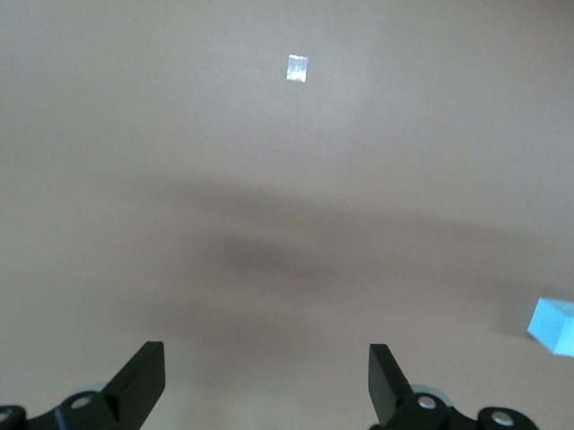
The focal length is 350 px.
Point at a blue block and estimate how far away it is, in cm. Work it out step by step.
Pixel: (551, 327)
Edges: (549, 349), (557, 300)
Apparent span = sqrt((557 - 549)**2 + (349 - 300)**2) = 50 px
Actual span ~ 7.7 cm
Depth = focal length * actual span / apparent span = 350 * 7.7 / 50 = 53.9 cm
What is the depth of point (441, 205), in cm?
50.1
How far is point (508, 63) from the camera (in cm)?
44.7
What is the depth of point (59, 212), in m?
0.499
